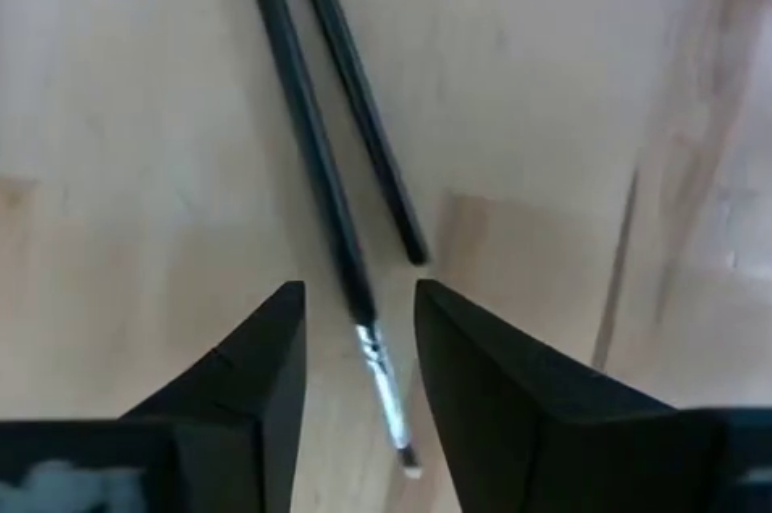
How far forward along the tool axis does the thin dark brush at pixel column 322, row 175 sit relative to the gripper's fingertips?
Projected onto the approach axis, the distance from the fingertips to the thin dark brush at pixel column 322, row 175 comes to 1.2 centimetres.

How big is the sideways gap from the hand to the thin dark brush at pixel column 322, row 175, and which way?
Lining my fingers up with the thin dark brush at pixel column 322, row 175 takes a sideways move of 1.0 centimetres to the left.

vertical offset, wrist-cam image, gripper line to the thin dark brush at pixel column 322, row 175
In the eye-in-hand camera, the up/down gap between the gripper's aim and the thin dark brush at pixel column 322, row 175 is 2.6 centimetres up.

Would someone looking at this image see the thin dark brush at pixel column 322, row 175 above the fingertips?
Yes.

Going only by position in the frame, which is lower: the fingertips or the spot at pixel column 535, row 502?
The spot at pixel column 535, row 502 is lower in the frame.

